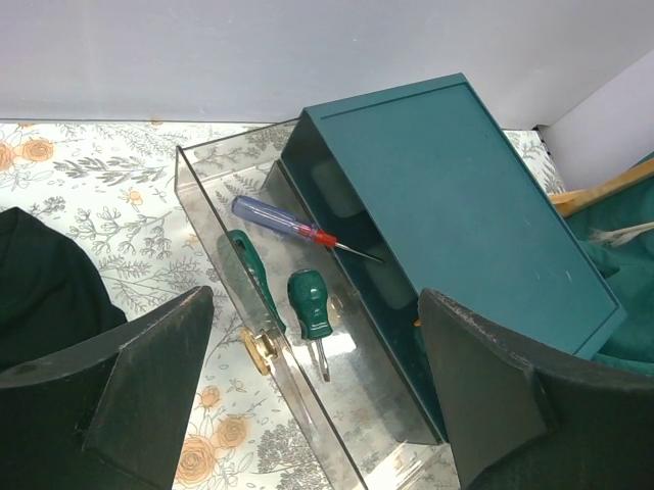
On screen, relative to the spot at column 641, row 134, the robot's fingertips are lower.
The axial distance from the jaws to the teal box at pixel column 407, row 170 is 21.6 cm.
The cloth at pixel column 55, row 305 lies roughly 29.8 cm from the fingertips.
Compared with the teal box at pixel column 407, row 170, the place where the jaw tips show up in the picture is lower.
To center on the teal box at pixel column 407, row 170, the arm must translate right.
